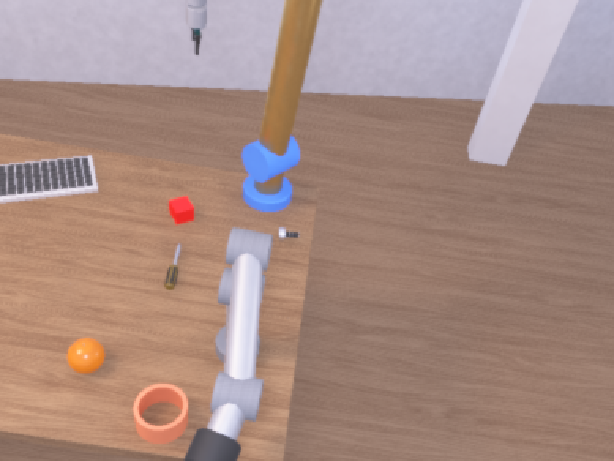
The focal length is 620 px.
Quick sanity check: the keyboard seen at (11, 182) more than 4 ft out from the camera?

yes

Is the spot at (112, 243) more than 3.3 ft from where the picture was taken?

yes

The spot at (220, 212) closer than the spot at (38, 305)?

no

The spot at (316, 239) is how far from the camera (feet)? Leave out the unit.

9.3

What distance is the spot at (295, 220) from the camera at (feet)? Leave out the unit.

5.0

Checking: how far is the spot at (450, 314) from my camera right now (feet)? Leave out the unit.

8.6

